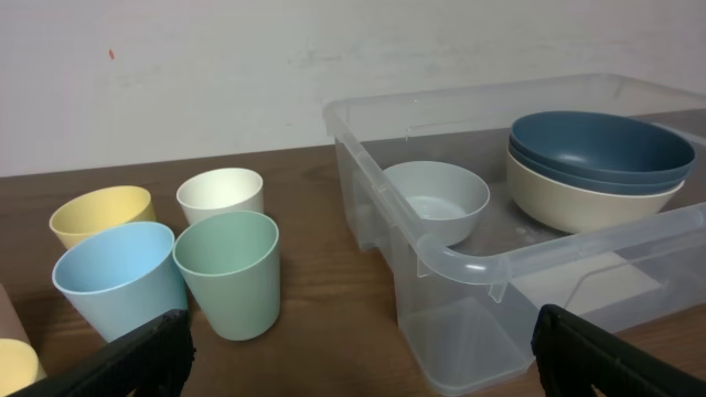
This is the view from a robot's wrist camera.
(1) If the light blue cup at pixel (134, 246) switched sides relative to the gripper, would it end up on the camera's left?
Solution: No.
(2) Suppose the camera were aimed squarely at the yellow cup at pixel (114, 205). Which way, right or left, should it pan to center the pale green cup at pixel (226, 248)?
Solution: Right.
